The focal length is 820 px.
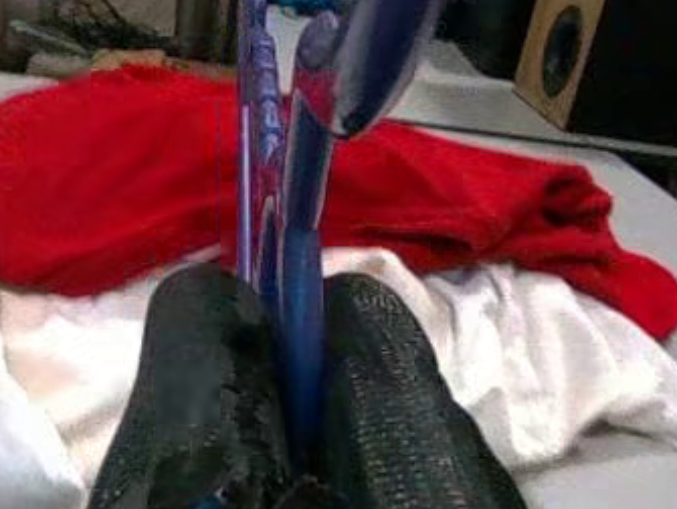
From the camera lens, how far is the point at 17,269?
0.345 m

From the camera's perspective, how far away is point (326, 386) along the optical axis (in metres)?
0.075

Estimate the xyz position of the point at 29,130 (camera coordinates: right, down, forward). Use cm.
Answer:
(-15.1, -6.0, 38.5)

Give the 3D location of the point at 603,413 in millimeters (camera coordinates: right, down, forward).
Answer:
(114, 70, 386)

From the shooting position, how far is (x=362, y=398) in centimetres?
7.0

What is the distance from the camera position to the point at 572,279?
1.437 ft

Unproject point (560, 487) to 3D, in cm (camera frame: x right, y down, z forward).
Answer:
(10.0, 10.8, 39.8)

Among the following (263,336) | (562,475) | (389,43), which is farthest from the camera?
(562,475)

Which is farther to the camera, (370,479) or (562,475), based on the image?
(562,475)

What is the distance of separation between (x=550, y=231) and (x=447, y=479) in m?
0.374

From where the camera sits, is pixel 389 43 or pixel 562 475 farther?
pixel 562 475

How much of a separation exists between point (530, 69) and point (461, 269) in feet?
2.703

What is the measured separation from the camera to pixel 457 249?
39.3cm

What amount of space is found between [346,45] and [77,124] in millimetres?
353

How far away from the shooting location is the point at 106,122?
1.265 feet

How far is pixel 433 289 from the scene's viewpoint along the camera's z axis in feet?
1.283

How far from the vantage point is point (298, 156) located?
2.83 inches

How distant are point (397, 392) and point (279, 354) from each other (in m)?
0.013

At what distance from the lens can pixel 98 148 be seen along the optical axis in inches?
14.85

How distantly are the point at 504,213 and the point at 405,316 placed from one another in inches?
12.43

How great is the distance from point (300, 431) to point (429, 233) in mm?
315

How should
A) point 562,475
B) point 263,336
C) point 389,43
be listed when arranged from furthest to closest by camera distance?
point 562,475 > point 263,336 > point 389,43
